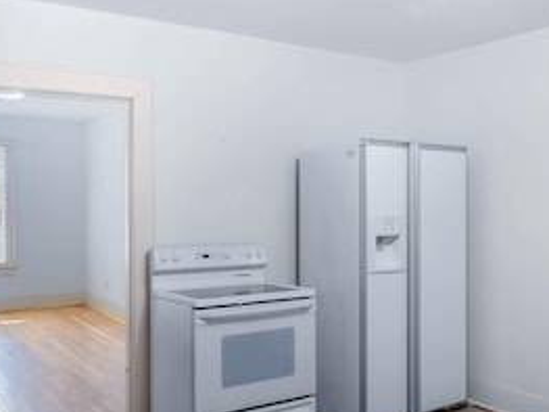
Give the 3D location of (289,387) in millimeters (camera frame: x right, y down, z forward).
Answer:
(81, 935, 3392)

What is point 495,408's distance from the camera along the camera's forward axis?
393 centimetres

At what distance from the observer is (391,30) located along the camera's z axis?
12.3 ft

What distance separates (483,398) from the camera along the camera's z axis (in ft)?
13.2

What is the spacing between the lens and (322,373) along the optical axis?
391 cm

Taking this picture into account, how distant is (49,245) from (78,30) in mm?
5050

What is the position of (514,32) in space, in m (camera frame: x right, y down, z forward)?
(1.40, -1.01, 3.76)

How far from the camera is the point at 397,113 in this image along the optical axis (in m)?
4.63

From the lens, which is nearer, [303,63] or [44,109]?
[303,63]

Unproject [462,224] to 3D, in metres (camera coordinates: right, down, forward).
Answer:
(1.16, 0.11, 3.98)

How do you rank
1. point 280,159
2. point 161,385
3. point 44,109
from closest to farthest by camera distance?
1. point 161,385
2. point 280,159
3. point 44,109

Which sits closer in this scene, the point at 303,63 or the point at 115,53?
the point at 115,53

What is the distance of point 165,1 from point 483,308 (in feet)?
8.42

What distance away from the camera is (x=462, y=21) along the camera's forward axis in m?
3.56

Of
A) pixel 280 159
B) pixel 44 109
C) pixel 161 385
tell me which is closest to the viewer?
pixel 161 385

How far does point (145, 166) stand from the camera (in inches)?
141

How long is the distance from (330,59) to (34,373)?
123 inches

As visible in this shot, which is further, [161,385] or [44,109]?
[44,109]

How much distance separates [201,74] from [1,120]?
479 cm

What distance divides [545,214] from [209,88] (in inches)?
80.7

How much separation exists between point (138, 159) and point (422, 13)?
169cm

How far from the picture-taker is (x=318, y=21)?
362 centimetres

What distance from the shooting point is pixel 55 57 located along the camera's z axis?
11.0 ft
